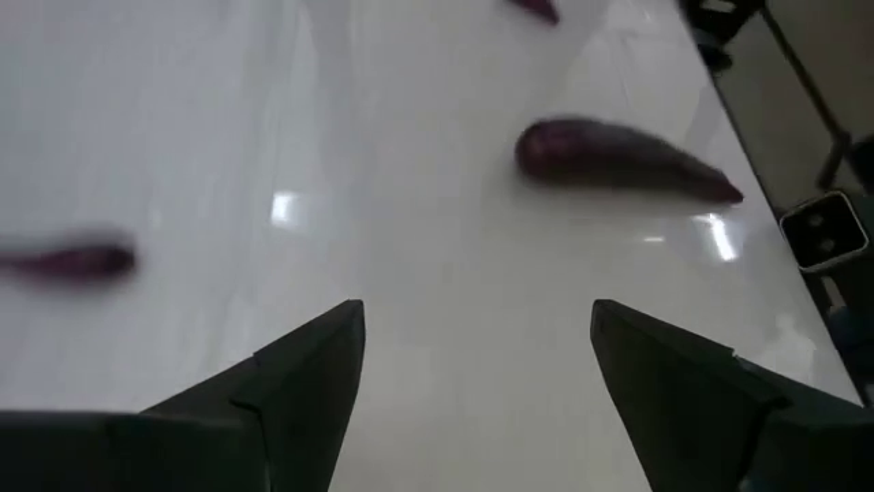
**From this vantage point, how far off is the purple vegetable @ (583, 151)?**
10.2 in

**Can you estimate how wide the purple vegetable @ (583, 151) actually is?**
1.4 in

